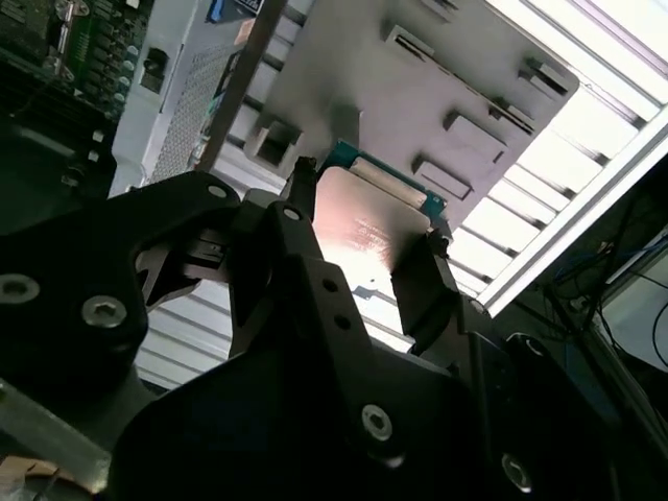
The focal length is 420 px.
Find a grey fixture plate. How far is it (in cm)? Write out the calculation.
Position in the image: (421, 115)
Endpoints: (295, 44), (517, 157)
Size in pixels = √((517 - 295)² + (157 - 44)²) = 249 px
Actual size ≈ 21.6 cm
Depth = focal length · actual size / size in pixels = 420 · 21.6 / 249 = 36.4 cm
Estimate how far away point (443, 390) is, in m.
0.084
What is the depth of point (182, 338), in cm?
52.5
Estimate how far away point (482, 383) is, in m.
0.083
